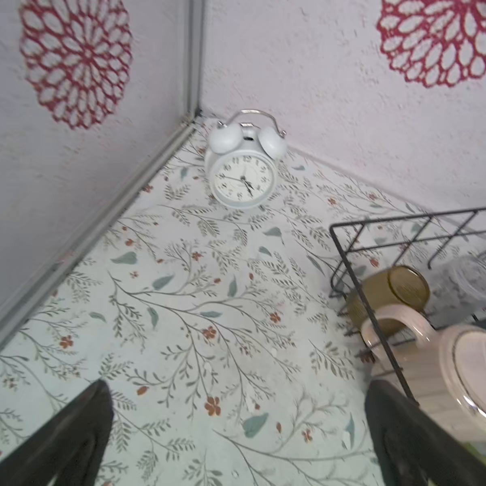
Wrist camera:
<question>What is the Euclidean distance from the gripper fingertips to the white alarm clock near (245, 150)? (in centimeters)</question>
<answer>roughly 30.8 centimeters</answer>
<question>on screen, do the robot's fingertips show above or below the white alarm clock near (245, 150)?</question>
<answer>below</answer>
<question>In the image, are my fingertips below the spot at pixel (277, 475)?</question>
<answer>no</answer>
